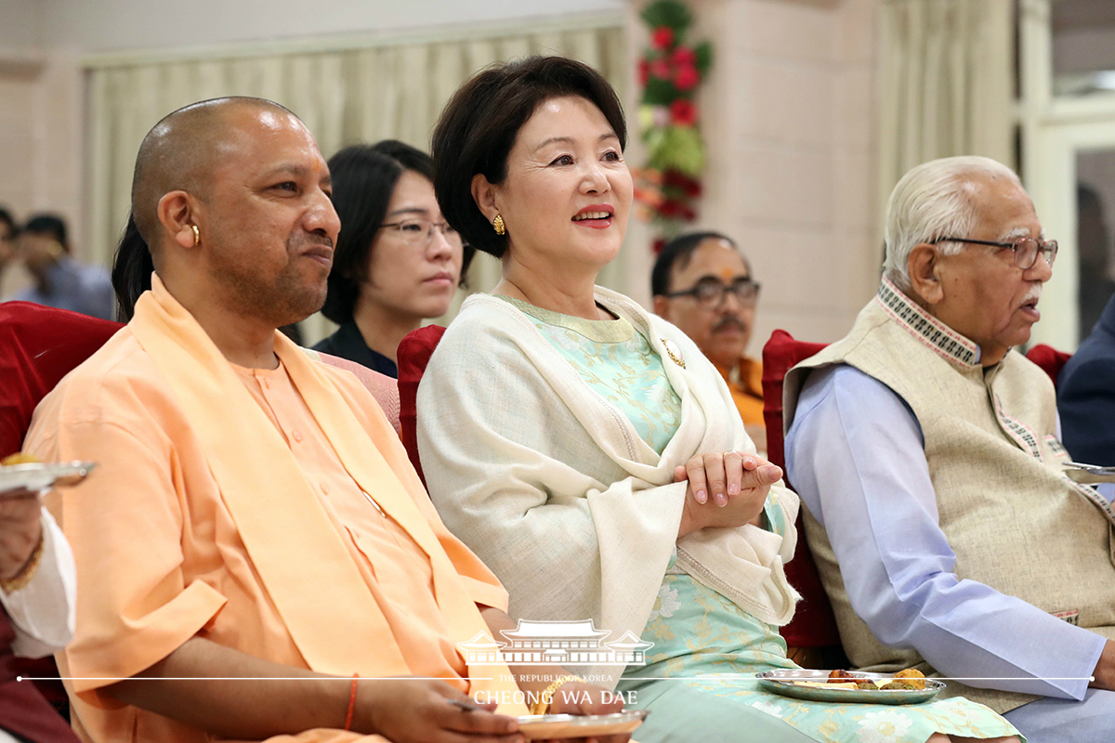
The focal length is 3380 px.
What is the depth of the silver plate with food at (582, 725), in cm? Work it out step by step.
Opposite edges: (519, 728), (643, 722)
Real size: about 11.9 cm
Apparent size = sqrt((643 - 519)^2 + (728 - 722)^2) = 124 px
Depth = focal length * real size / apparent size = 3380 * 11.9 / 124 = 324.4 cm
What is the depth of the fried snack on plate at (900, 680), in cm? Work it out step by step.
Opposite edges: (880, 686), (925, 686)
Real size: about 4.7 cm
Apparent size = 925 - 880 = 45 px
Depth = focal length * real size / apparent size = 3380 * 4.7 / 45 = 353.0 cm
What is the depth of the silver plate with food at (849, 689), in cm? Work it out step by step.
Opposite edges: (757, 679), (943, 688)
Real size: about 19.0 cm
Apparent size = sqrt((943 - 757)^2 + (688 - 679)^2) = 186 px
Depth = focal length * real size / apparent size = 3380 * 19.0 / 186 = 345.3 cm
